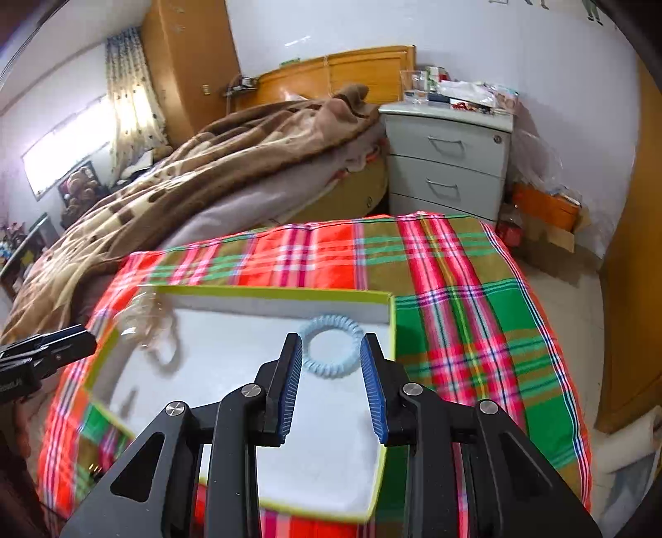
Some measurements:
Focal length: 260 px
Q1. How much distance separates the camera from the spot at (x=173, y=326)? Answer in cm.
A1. 23.3

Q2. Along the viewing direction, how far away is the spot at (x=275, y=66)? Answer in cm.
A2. 126.3

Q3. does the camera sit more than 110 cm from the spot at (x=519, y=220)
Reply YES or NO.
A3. NO

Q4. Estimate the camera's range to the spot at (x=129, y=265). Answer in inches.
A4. 13.2

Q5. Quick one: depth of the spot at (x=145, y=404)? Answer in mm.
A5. 167

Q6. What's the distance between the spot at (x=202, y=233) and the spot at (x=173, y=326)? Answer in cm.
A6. 31.0

